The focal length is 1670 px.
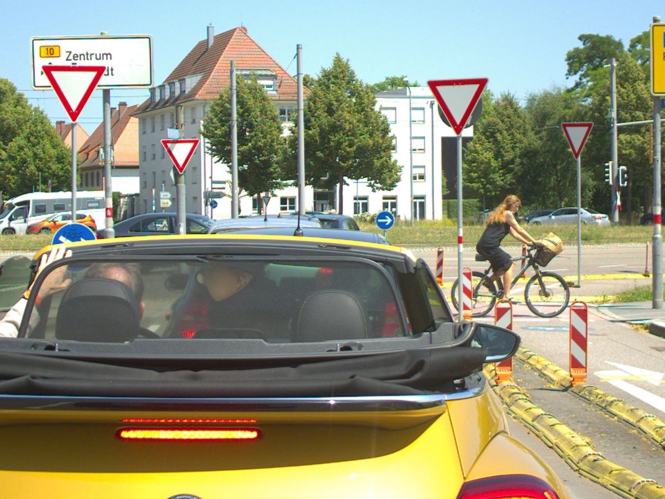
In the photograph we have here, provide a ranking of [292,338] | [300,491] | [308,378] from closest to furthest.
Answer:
1. [300,491]
2. [308,378]
3. [292,338]

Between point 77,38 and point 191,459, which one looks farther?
point 77,38

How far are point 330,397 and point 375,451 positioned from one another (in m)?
0.20

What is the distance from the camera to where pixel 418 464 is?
3.53 metres

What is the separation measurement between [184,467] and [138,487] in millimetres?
111

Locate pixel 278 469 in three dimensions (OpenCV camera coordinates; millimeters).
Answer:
(-113, 455, 3483)

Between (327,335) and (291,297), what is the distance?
15 centimetres

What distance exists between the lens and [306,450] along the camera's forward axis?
3491mm

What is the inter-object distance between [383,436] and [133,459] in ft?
1.80

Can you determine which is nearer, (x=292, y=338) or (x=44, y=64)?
(x=292, y=338)

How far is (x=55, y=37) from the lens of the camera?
25411 millimetres

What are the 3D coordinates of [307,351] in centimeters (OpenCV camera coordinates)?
(-7, 28, 463)

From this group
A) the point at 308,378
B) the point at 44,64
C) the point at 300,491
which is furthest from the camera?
the point at 44,64

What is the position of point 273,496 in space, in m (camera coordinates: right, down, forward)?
(-0.12, 0.50, 3.42)

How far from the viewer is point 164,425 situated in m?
3.43

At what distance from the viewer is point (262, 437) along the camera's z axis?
10.9ft

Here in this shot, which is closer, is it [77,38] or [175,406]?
[175,406]

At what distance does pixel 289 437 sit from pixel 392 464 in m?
0.27

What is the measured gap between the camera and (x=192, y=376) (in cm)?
379

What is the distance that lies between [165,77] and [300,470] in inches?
885

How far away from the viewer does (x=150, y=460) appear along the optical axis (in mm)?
3512

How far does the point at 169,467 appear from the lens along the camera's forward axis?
347 centimetres

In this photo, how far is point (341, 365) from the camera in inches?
182
